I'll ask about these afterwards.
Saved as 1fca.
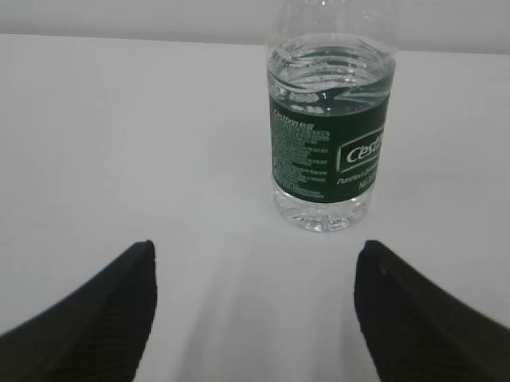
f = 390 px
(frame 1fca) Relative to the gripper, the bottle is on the right.
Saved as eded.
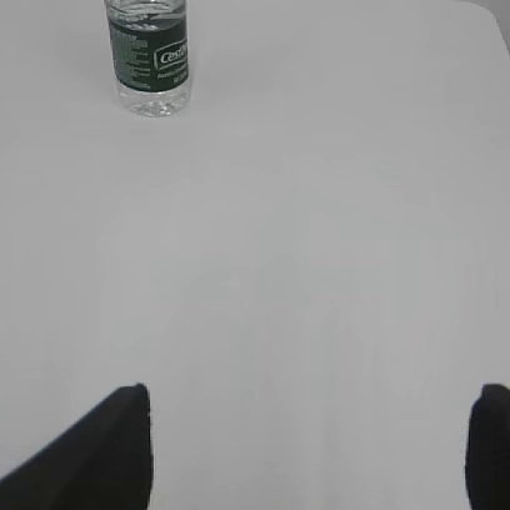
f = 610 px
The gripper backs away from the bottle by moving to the right.
